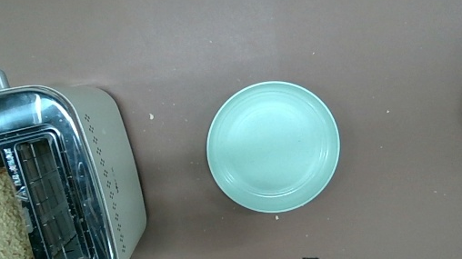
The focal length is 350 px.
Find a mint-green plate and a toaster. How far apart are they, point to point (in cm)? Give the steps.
Mint-green plate: at (274, 136), depth ≈ 54.2 cm
Toaster: at (59, 141), depth ≈ 36.2 cm
Difference in the image plane ≈ 24.8 cm
Depth difference = 54.2 − 36.2 = 18.0 cm
Total distance = √(difference in the image plane² + depth difference²) = √(24.8² + 18.0²) = 30.6 cm
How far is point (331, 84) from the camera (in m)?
0.541
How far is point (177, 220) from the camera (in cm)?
56.3
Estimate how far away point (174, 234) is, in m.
0.566
